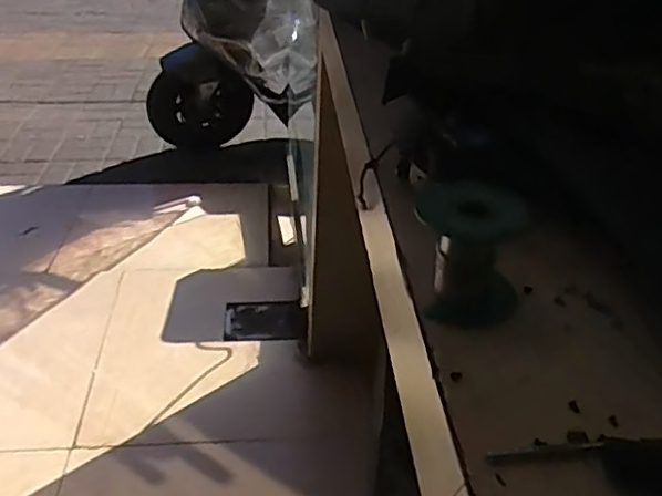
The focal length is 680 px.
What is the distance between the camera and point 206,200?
77.44 inches

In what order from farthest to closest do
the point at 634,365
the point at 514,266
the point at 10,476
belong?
the point at 10,476, the point at 514,266, the point at 634,365

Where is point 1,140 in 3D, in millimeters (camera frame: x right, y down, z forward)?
(-1041, -341, 2164)

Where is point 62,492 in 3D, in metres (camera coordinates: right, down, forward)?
(-0.460, 0.418, 1.172)

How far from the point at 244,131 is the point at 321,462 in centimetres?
138.5

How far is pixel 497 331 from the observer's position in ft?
1.36

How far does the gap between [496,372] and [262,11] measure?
1.57m

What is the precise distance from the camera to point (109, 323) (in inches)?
58.47

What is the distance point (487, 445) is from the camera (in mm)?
341

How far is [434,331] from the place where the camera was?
412mm

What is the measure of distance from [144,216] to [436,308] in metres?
1.61

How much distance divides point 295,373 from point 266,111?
124.9 centimetres

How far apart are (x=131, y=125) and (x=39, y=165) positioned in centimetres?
34.4

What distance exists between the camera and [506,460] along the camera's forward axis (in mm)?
332

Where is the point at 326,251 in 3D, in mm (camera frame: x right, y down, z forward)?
(-10, 8, 1360)

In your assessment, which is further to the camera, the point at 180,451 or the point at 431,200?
the point at 180,451

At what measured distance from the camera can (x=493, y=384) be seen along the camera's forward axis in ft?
1.23

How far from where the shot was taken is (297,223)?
1.90 metres

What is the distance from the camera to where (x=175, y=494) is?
1.19 metres

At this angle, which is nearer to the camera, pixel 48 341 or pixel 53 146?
pixel 48 341

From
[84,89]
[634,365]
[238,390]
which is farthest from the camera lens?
[84,89]

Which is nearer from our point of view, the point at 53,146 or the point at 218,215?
the point at 218,215

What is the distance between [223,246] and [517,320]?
4.603 ft
